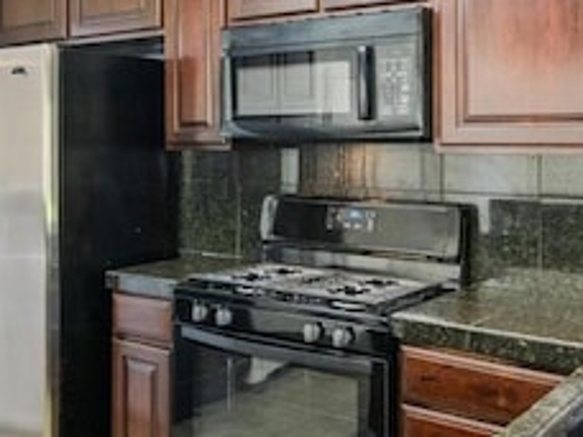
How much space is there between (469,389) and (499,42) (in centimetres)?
97

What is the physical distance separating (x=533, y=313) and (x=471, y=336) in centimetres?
29

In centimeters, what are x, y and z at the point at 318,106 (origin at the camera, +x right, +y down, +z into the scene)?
(8, -37, 283)

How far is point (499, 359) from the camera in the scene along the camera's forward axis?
2.33m

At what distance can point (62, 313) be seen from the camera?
9.75 feet

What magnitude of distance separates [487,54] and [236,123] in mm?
844

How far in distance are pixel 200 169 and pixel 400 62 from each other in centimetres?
109

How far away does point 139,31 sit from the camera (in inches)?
129

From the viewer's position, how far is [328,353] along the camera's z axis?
258 centimetres

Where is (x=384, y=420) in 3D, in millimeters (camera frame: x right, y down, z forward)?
(228, 532, 2519)

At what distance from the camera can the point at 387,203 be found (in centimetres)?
311

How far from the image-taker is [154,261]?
11.0 ft

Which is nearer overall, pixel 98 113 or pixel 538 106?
pixel 538 106

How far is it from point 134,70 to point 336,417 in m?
1.43

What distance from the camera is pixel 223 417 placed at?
9.30 ft

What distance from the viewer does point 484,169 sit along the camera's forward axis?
2.96 meters

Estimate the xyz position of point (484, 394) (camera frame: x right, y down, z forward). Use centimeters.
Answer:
(45, 42, 236)

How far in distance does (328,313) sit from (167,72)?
1173 millimetres

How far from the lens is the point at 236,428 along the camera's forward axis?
2809 mm
